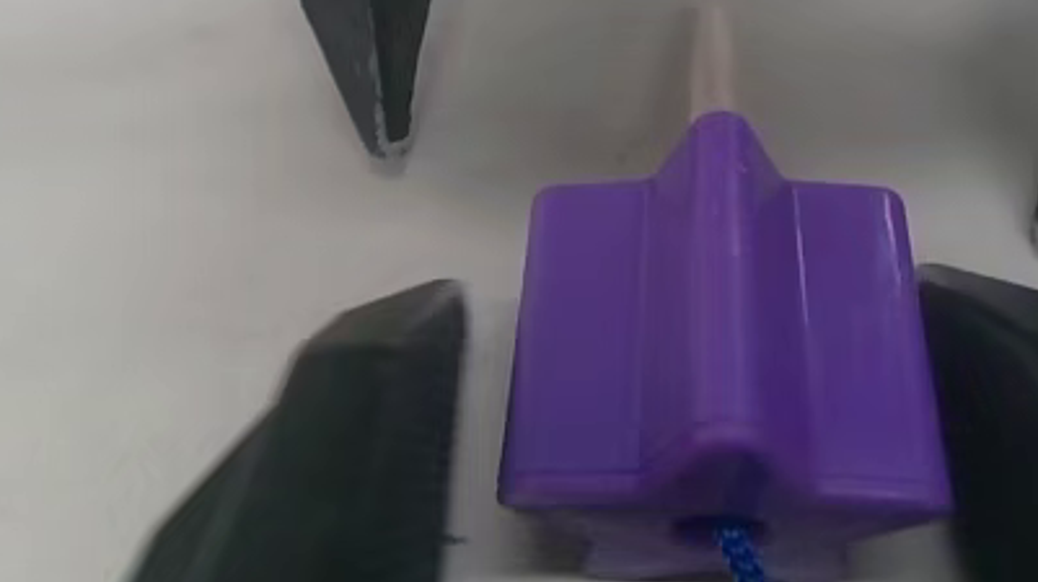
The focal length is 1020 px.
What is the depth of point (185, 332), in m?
0.11
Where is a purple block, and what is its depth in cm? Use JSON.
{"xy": [720, 368], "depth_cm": 7.0}
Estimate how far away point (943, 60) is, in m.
0.12
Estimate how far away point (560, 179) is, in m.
0.12
